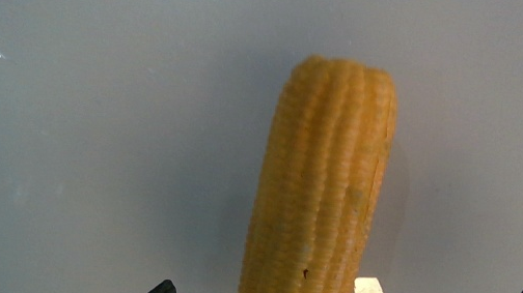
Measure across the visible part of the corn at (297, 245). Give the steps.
Physical size ≈ 4.5 cm
Endpoints: (248, 234), (359, 260)
Size in pixels = √((359 − 248)² + (260 − 234)²) = 114 px
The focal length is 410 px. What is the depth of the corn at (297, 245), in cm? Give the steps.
Distance from the camera = focal length × physical size / size in pixels = 410 × 4.5 / 114 = 16.2 cm
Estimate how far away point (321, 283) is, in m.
0.153
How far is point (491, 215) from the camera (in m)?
0.205
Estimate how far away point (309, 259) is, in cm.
15.0
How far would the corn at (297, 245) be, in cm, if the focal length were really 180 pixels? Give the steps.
Distance from the camera = focal length × physical size / size in pixels = 180 × 4.5 / 114 = 7.1 cm
